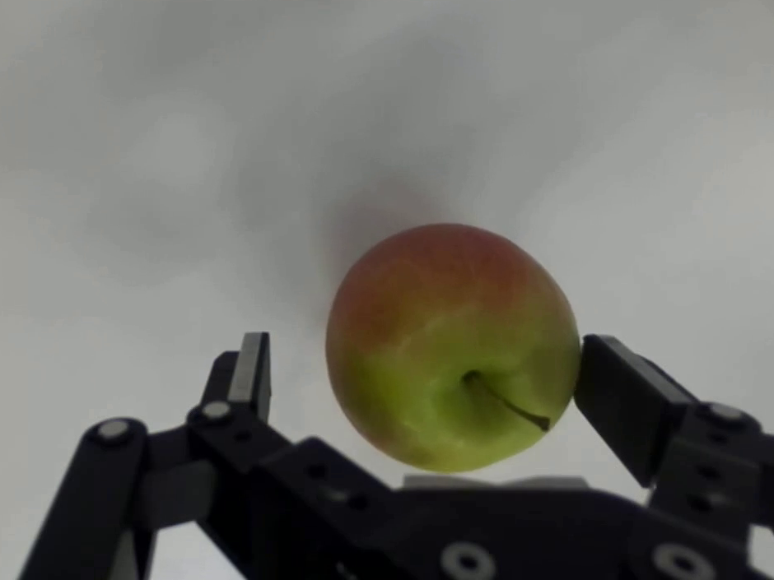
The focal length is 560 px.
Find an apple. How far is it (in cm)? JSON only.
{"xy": [450, 341], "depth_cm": 12.8}
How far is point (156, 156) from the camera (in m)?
0.17
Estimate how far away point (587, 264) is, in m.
0.19
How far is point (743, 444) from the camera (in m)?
0.11
